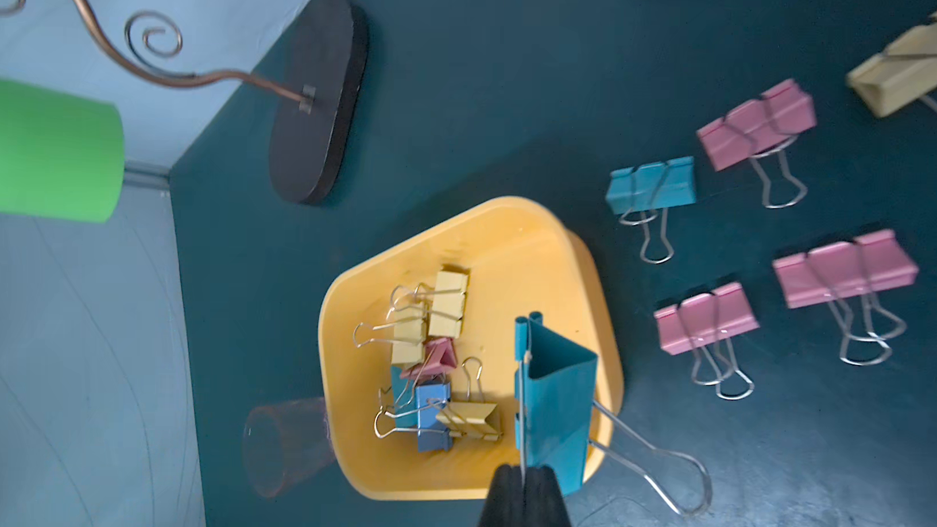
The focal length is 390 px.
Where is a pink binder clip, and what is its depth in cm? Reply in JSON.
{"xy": [762, 126], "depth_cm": 21.7}
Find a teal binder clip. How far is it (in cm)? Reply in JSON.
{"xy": [647, 188], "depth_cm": 24.6}
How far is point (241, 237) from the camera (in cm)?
53.6
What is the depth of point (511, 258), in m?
0.307
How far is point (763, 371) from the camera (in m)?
0.222
